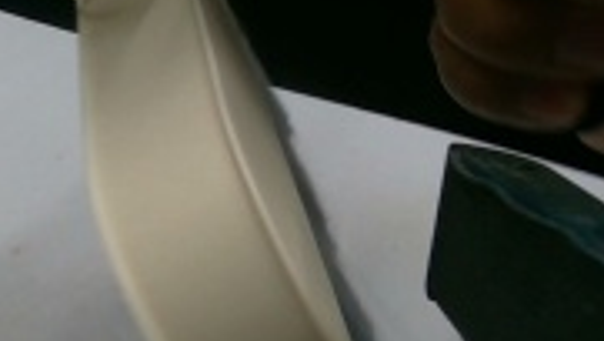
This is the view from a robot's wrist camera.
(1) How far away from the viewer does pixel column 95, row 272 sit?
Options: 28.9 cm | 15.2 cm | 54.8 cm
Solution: 28.9 cm
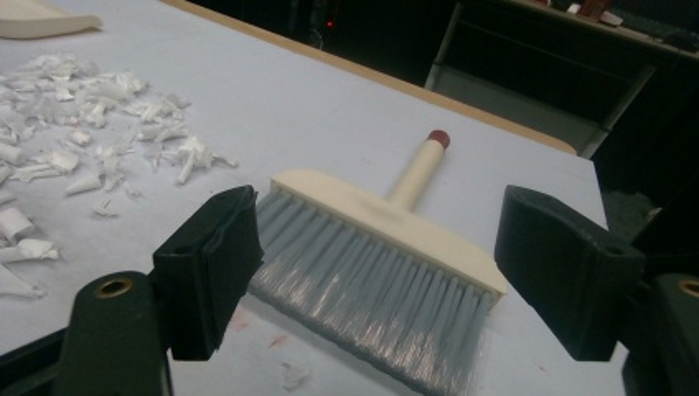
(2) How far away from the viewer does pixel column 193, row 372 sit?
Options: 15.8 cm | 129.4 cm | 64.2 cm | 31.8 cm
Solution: 15.8 cm
